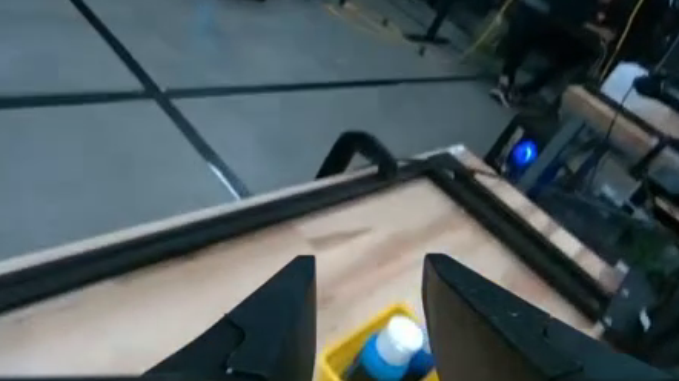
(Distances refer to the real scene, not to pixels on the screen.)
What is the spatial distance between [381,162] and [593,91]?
5.250 feet

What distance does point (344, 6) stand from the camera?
15.366 ft

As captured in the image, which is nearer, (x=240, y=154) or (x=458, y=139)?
(x=240, y=154)

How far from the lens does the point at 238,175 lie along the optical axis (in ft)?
6.637

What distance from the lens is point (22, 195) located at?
1.478 meters

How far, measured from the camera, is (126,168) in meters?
1.769

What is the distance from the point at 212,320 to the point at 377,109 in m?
2.853

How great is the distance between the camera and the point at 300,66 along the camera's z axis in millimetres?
3170

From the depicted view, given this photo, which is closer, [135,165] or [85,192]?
[85,192]

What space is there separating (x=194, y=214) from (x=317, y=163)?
74.49 inches

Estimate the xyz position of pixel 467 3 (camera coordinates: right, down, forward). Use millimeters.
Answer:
(1272, -1854, 4951)

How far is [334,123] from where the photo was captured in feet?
9.032

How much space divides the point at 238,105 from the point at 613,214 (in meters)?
2.073

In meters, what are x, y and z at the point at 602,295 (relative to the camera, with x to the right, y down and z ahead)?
(0.360, 0.144, 0.681)

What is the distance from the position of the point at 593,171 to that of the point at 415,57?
1986 millimetres

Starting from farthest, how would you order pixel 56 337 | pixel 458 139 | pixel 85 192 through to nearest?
pixel 458 139
pixel 85 192
pixel 56 337

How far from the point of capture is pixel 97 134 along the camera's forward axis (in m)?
1.843

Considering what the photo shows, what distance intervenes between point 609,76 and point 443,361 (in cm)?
226.7

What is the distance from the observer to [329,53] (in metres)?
3.582

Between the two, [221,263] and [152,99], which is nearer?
[221,263]

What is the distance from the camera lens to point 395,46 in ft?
14.366

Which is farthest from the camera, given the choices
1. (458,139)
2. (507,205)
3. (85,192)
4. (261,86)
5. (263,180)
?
(458,139)

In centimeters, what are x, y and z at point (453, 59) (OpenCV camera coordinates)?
(112.4, -129.3, 491.5)
